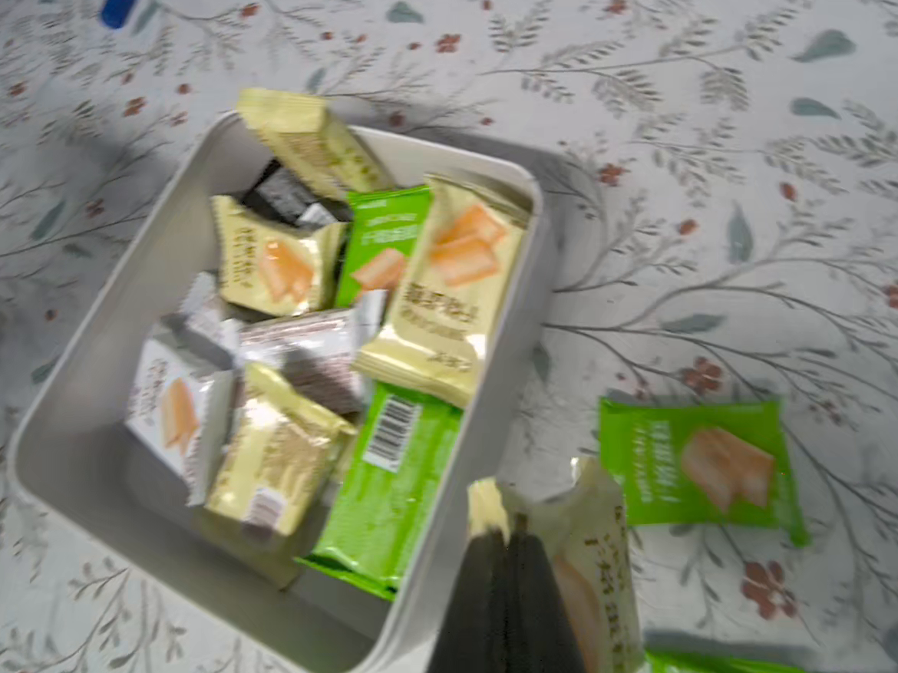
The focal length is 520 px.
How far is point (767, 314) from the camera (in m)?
0.234
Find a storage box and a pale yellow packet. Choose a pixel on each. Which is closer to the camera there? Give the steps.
Storage box: pixel (80, 465), depth ≈ 23.5 cm
Pale yellow packet: pixel (428, 350), depth ≈ 20.0 cm
Depths: 20.0 < 23.5
Closer: pale yellow packet
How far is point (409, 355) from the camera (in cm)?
19.9
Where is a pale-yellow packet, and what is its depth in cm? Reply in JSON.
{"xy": [315, 146], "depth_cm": 23.7}
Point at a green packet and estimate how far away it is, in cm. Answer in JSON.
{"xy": [699, 462], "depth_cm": 20.3}
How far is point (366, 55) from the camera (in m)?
0.355
